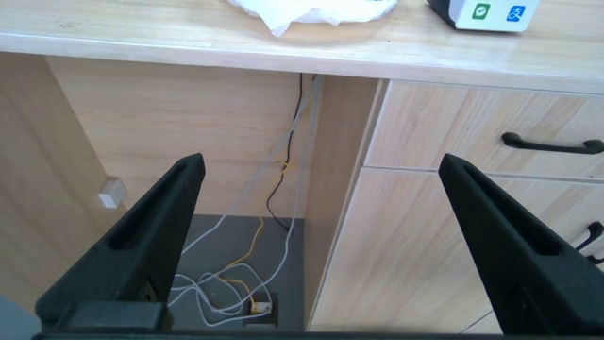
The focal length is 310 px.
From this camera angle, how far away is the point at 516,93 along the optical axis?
350 mm

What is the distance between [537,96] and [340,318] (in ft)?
2.310

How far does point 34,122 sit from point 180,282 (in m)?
0.652

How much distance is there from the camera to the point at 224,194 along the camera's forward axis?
1206 mm

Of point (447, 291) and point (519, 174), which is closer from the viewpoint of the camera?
point (519, 174)

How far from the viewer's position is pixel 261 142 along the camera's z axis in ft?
3.297

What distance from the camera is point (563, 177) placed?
18.27 inches

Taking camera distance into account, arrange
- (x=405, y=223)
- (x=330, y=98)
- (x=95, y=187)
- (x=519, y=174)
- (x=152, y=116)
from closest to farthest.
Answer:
(x=519, y=174)
(x=405, y=223)
(x=330, y=98)
(x=152, y=116)
(x=95, y=187)

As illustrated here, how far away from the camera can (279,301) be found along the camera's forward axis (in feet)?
3.581

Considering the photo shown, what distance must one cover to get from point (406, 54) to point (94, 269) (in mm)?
344

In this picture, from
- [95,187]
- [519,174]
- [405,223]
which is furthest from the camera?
[95,187]

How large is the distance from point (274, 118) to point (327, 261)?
473 millimetres

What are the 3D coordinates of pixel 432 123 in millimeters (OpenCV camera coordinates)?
(163, -65, 384)

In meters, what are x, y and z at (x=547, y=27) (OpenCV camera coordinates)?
(0.315, -0.189, 0.396)

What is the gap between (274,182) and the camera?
3.760 ft

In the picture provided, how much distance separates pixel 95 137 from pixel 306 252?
797mm

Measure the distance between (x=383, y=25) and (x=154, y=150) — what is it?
0.897 meters

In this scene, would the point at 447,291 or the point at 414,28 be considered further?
the point at 447,291

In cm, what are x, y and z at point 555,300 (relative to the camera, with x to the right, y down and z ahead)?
(5.9, 2.9, 7.3)

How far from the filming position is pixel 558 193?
49.7 centimetres

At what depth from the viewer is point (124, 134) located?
1001mm

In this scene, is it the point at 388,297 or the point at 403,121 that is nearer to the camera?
the point at 403,121

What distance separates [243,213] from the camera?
129.3 cm
